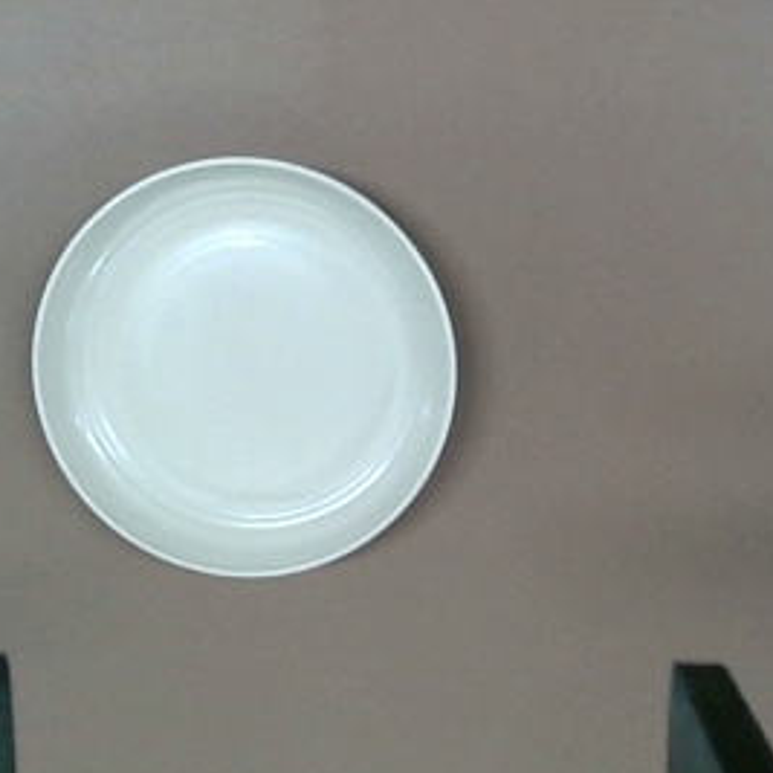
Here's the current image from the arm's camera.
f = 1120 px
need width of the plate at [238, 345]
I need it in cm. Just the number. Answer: 19.8
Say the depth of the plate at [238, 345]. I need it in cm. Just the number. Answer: 53.9
